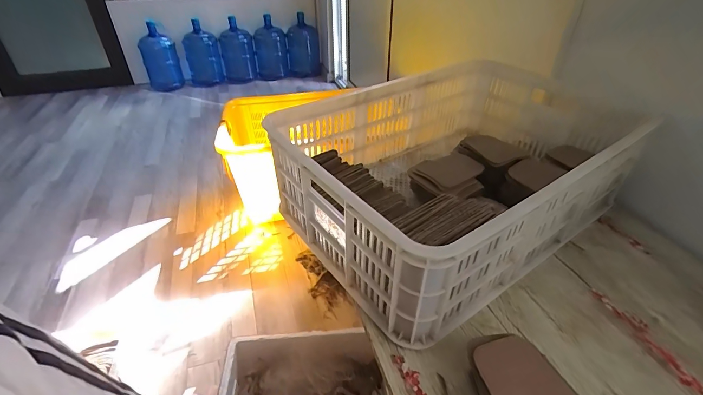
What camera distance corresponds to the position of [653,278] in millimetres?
620

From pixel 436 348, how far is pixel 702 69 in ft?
3.011

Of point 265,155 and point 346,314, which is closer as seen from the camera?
point 346,314

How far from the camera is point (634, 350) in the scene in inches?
20.12

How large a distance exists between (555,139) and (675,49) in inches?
14.10

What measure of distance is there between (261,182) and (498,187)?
1175 mm

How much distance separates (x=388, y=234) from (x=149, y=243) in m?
1.503

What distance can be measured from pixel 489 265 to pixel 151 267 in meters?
1.411

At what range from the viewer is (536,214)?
522mm

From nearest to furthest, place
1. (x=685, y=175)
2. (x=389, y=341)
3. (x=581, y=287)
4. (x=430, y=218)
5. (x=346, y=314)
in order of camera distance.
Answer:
(x=430, y=218) → (x=389, y=341) → (x=581, y=287) → (x=685, y=175) → (x=346, y=314)

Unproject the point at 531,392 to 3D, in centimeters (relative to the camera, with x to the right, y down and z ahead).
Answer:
(19.5, 21.1, 39.4)

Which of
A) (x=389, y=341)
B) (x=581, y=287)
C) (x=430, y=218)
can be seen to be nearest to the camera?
(x=430, y=218)

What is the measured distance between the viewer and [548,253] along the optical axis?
66.0cm

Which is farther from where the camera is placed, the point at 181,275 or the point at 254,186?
the point at 254,186

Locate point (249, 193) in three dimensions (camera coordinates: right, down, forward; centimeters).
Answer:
(-47.6, -1.6, 170.8)

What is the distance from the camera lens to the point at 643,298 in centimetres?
58.7

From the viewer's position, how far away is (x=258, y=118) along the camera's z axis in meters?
2.049

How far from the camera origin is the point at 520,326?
0.547 meters

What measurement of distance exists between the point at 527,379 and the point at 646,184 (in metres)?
0.531

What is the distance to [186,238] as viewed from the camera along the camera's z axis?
1.644 m

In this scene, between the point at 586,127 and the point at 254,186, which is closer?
the point at 586,127

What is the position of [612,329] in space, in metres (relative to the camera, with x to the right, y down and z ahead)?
(0.387, 0.195, 0.540)

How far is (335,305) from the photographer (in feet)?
4.183
